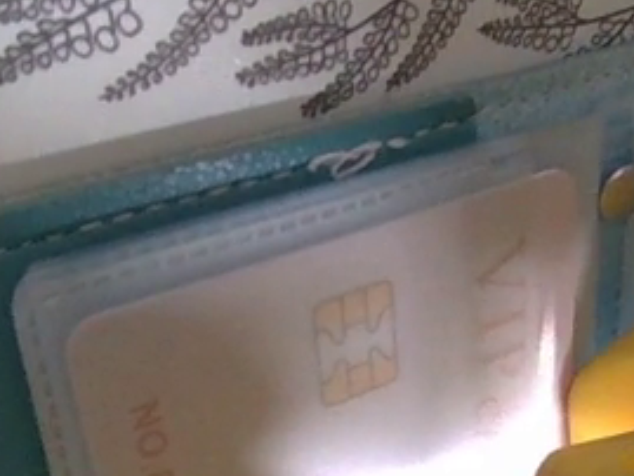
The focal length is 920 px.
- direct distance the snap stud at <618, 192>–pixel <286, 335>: 4.3 centimeters
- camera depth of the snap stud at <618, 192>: 10.4 centimeters
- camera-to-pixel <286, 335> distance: 8.6 centimeters
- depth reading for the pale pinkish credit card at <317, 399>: 8.9 centimeters
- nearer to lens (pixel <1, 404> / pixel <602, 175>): pixel <1, 404>
